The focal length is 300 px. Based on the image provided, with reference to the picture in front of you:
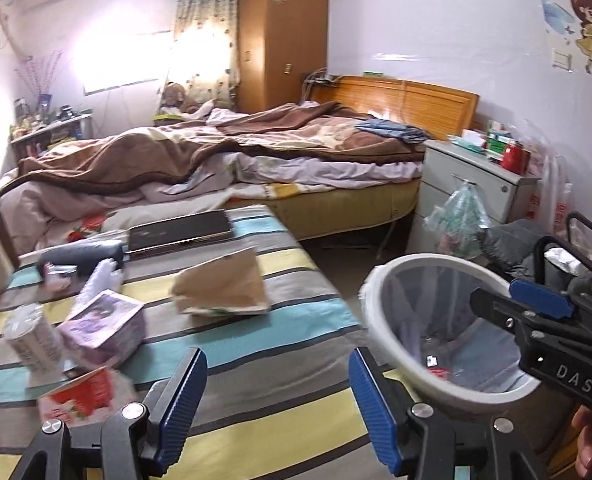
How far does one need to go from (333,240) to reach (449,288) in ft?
3.081

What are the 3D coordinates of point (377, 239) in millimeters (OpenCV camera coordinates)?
(355, -7, 1266)

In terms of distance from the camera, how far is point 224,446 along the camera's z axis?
0.160 m

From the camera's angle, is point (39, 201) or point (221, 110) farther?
point (221, 110)

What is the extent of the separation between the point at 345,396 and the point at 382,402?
5.69 inches

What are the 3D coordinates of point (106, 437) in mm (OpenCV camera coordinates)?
(-50, 51, 53)

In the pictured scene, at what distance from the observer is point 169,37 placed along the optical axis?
2.073 m

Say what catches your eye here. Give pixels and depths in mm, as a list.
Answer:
- purple tissue pack [103,328]: 189 mm
- bed [235,155]: 863 mm
- tablet [180,230]: 405 mm
- dark pouch [84,253]: 313 mm
- plastic-wrapped cup [31,338]: 160 mm
- brown paper bag [226,288]: 271 mm

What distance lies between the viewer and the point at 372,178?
1020mm

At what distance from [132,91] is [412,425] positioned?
3016 mm

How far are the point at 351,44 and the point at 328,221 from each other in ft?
5.568

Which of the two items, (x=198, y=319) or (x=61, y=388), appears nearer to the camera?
(x=61, y=388)

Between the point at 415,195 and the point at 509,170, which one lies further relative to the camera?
the point at 415,195

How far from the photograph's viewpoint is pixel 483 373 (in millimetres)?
321

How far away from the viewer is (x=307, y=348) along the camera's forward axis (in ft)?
0.799

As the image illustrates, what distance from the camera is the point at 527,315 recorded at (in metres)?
0.117

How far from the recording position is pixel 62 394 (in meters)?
0.130

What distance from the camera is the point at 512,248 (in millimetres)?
555
